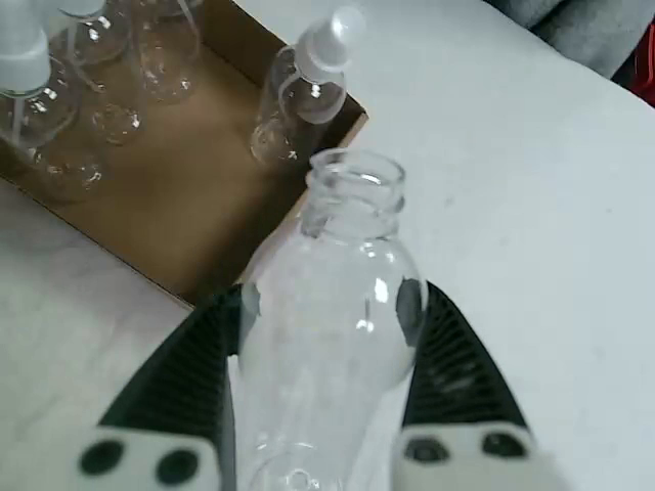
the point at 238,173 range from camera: 317 mm.
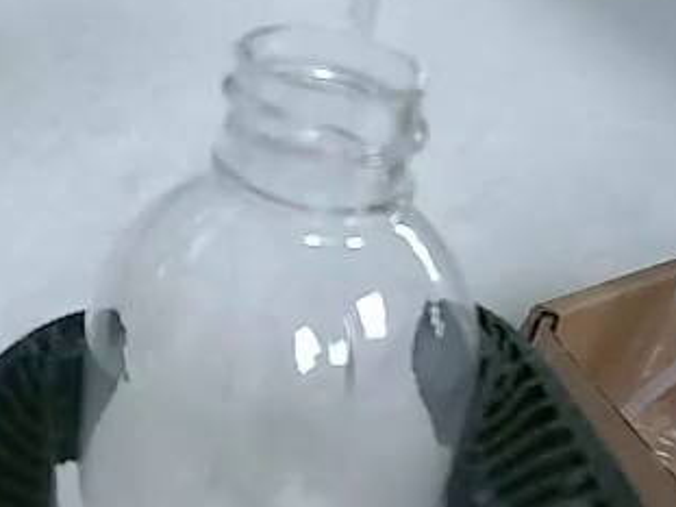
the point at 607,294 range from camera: 206 mm.
